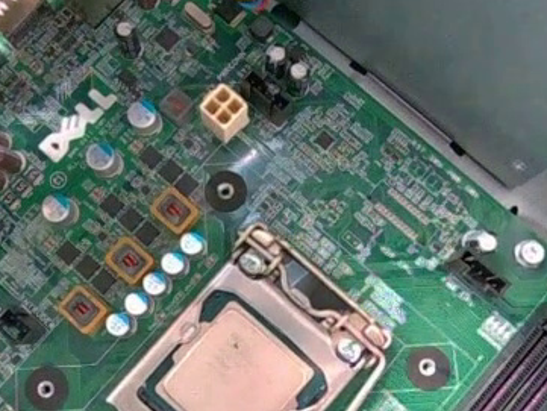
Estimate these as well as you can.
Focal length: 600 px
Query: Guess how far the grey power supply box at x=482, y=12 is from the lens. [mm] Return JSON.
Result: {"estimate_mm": 137}
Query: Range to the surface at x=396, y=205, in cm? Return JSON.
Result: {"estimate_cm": 17.8}
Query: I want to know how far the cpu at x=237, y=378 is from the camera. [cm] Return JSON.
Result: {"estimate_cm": 15.8}
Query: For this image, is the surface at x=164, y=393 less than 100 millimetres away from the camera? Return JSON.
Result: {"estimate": false}
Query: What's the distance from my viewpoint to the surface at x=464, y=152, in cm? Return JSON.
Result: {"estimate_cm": 18.8}
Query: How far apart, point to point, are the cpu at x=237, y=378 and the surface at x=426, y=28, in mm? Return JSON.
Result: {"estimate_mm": 102}
